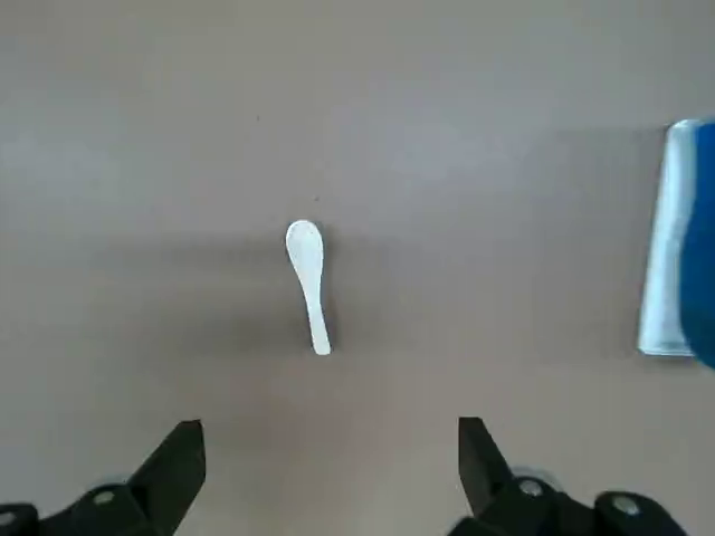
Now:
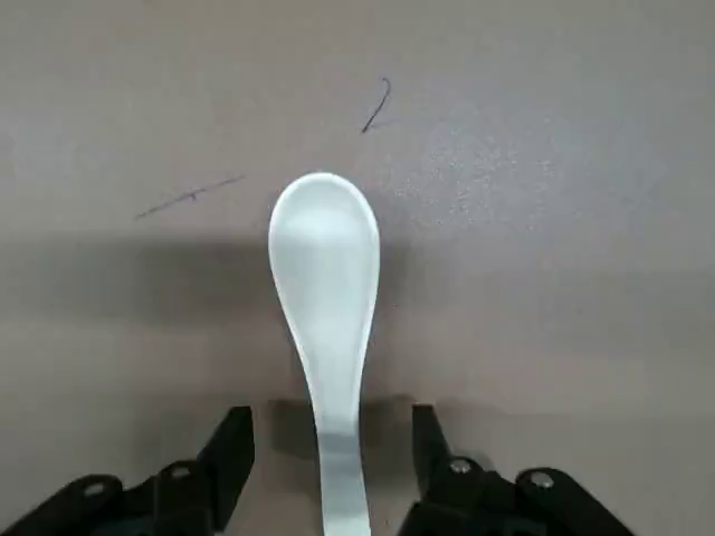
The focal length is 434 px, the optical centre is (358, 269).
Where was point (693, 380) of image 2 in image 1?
[439, 278]
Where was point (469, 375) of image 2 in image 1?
[359, 282]
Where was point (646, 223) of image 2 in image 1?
[416, 224]
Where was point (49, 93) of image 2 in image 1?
[205, 194]
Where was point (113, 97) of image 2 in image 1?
[227, 193]
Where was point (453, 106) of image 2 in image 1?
[344, 188]
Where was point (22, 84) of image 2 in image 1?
[196, 191]
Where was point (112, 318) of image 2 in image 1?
[232, 270]
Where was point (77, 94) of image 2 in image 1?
[214, 193]
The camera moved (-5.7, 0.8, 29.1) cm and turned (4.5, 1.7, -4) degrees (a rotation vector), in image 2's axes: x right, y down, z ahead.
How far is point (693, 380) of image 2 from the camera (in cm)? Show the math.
Match in image 1: (439, 278)
Lens distortion: small
With the camera's turn undone = (439, 278) rotated by (-4.5, -1.7, 4) degrees = (424, 317)
Disparity in x = 424 − 693 = -269 px
Pixels from centre = 424 − 358 = 66 px
Depth = (focal length × move right − pixels from centre × move ahead) ÷ disparity = (434 × (-5.7) − 66 × 29.1) ÷ (-269) = (-2473.8 − 1920.6) ÷ (-269) = -4394.4 ÷ (-269) = 16.3 cm
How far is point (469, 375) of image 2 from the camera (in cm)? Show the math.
Match in image 1: (359, 282)
Lens distortion: small
With the camera's turn undone = (359, 282) rotated by (-4.5, -1.7, 4) degrees = (344, 316)
Disparity in x = 344 − 469 = -125 px
Pixels from centre = 344 − 358 = -14 px
Depth = (focal length × move right − pixels from centre × move ahead) ÷ disparity = (434 × (-5.7) − (-14) × 29.1) ÷ (-125) = (-2473.8 − (-407.4)) ÷ (-125) = -2066.4 ÷ (-125) = 16.5 cm
